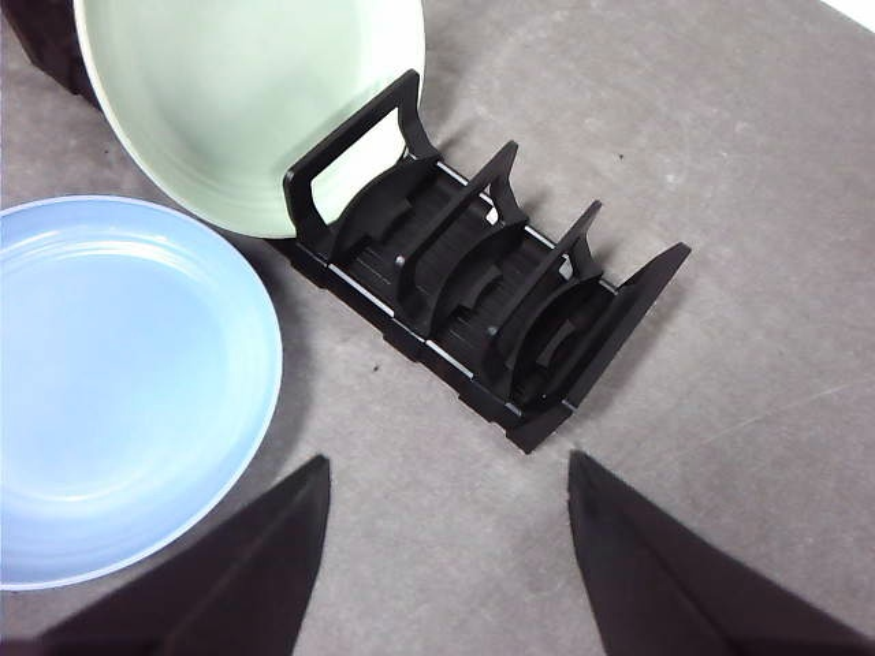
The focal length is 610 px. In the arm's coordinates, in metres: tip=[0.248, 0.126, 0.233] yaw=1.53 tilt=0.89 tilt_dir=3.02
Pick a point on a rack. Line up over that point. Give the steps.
Rack: pixel (480, 302)
Going straight down, the gripper lands at: (400, 591)
Gap right in the picture ≈ 0.039 m
Gap up in the picture ≈ 0.158 m
Picture right, in the arm's axes = (cos(yaw), sin(yaw)) = (cos(1.53), sin(1.53)) = (0.041, 0.999)
Picture up, in the arm's axes = (-sin(yaw), cos(yaw)) = (-0.999, 0.041)
Move = gap right · picture right + gap up · picture up = 0.039 · (0.041, 0.999) + 0.158 · (-0.999, 0.041) = (-0.156, 0.045) m
New position = tip + move = (0.248, 0.126) + (-0.156, 0.045) = (0.092, 0.171) m
Length of the move = √((-0.156)² + 0.045²) = 0.162 m
Already lined up (within 0.02 m)? 0.162 ≥ 0.02, so no
